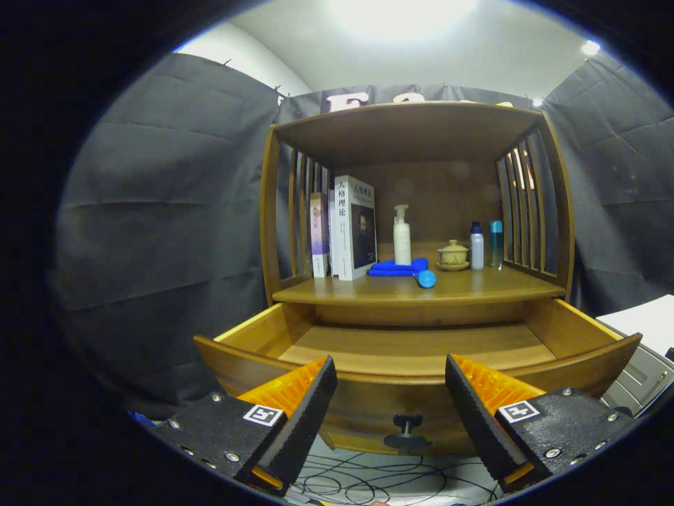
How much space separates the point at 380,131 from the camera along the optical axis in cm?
42.4

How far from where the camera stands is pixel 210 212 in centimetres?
91.0

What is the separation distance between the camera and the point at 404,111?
329mm

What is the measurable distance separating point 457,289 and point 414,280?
0.380 ft

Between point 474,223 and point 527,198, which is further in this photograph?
point 474,223

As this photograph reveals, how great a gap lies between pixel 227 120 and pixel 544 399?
1.442 m

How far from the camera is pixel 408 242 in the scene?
565 mm

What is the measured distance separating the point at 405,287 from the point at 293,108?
1.461 meters

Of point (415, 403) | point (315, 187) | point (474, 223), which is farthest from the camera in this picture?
point (315, 187)

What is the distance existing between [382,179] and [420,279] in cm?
42.3

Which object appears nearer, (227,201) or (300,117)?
(227,201)

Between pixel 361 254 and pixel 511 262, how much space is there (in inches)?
15.66

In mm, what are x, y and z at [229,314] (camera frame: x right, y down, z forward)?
(-503, 303, 929)

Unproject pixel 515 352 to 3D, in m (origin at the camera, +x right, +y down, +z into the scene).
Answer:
(0.283, 0.191, 0.258)

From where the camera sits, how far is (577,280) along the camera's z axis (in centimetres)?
63.5

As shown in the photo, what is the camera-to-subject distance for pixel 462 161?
1.877 feet

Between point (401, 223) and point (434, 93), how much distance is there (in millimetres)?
1253

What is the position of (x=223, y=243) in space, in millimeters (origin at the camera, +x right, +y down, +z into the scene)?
(-520, -53, 954)

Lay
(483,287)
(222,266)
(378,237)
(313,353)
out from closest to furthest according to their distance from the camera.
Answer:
(483,287) < (313,353) < (378,237) < (222,266)

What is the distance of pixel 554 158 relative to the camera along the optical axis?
22.5cm

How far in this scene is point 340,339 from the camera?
17.10 inches

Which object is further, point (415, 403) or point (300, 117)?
point (300, 117)

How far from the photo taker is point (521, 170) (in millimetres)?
366
